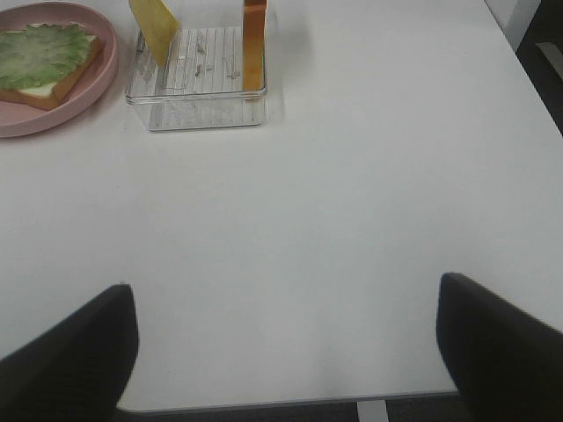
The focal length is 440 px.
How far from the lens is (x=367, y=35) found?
522 millimetres

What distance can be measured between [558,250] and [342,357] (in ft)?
0.643

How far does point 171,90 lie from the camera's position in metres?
0.479

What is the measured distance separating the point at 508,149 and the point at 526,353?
0.380 meters

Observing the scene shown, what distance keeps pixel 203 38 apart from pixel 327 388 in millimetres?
413

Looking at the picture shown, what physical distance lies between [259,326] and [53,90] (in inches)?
12.58

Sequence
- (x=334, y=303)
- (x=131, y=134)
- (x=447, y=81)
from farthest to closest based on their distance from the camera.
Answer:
1. (x=447, y=81)
2. (x=131, y=134)
3. (x=334, y=303)

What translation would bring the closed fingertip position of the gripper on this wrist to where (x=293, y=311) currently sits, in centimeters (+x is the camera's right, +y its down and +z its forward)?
(0.9, 5.6, 21.2)

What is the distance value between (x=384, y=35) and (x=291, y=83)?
0.445 feet

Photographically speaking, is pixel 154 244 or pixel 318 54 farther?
pixel 318 54

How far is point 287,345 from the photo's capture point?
31.9 centimetres

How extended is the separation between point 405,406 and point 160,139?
316 millimetres

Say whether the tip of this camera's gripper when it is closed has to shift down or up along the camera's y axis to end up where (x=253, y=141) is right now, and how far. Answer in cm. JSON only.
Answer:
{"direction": "up", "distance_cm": 8.5}

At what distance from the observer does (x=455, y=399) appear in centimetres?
29.6

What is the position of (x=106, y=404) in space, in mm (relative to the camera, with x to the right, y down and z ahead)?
(-40, 48, 101)

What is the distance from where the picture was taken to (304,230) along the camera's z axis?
372 mm

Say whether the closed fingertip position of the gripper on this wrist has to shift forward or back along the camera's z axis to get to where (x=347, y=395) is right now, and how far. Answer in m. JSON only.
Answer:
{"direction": "forward", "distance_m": 0.178}

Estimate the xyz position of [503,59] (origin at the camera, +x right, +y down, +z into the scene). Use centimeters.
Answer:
(24.5, -15.1, 49.0)

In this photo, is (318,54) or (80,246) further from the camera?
(318,54)

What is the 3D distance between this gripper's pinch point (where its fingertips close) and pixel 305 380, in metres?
0.209

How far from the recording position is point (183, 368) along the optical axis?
31.2cm

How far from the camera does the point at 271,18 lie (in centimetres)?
54.8

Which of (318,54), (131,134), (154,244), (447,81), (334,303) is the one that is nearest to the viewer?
(334,303)

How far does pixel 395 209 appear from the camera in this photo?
0.382m

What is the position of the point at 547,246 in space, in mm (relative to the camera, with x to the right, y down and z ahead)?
(214, 41, 357)

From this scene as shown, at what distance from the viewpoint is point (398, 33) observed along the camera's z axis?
0.521 m

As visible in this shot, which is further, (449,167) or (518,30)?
(518,30)
